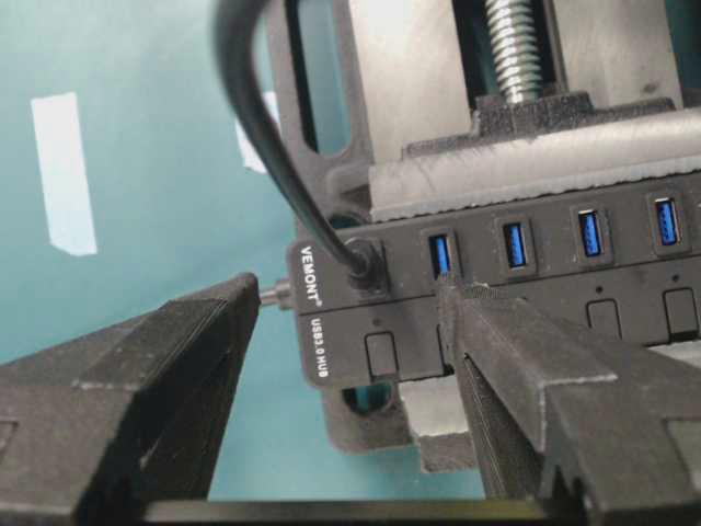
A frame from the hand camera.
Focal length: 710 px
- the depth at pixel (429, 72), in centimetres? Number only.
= 23.0
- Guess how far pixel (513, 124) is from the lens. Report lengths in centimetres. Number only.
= 20.7
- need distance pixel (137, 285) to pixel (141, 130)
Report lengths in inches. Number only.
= 2.3
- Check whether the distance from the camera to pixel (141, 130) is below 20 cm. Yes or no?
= No.
